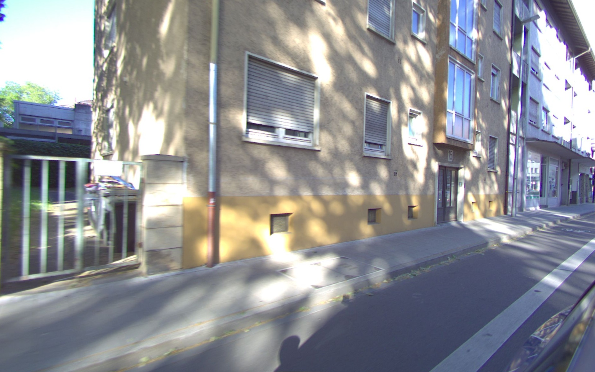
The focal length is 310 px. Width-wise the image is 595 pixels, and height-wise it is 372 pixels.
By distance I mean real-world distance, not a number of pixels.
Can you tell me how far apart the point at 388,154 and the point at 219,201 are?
489cm

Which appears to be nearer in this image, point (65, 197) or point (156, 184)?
point (65, 197)

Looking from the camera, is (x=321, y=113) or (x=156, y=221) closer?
(x=156, y=221)

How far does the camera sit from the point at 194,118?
4.72 meters

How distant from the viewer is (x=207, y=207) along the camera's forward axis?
16.0ft

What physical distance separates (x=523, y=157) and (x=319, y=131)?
15407mm

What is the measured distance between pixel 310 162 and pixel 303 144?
41 cm

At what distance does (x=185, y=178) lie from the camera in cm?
469

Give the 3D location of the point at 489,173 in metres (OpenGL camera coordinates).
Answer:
(8.31, 0.37, -13.04)

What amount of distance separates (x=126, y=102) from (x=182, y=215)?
467 centimetres

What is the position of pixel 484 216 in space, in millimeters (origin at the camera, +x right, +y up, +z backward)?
(7868, -1337, -12694)

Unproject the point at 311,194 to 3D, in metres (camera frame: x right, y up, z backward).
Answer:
(0.38, -0.25, -6.34)

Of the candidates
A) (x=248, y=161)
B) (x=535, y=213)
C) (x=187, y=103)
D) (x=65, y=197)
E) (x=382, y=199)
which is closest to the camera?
(x=65, y=197)

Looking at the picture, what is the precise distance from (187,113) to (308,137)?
103 inches

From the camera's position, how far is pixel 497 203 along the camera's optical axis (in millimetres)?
13785

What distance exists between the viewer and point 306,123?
20.8 ft

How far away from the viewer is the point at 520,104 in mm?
13776

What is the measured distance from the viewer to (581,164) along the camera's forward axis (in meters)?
28.5

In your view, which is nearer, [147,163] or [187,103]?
[147,163]

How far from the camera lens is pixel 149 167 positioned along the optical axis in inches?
168

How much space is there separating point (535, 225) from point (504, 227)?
1.79m

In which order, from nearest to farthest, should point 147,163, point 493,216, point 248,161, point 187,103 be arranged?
point 147,163, point 187,103, point 248,161, point 493,216

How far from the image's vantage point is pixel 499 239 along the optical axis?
835 centimetres
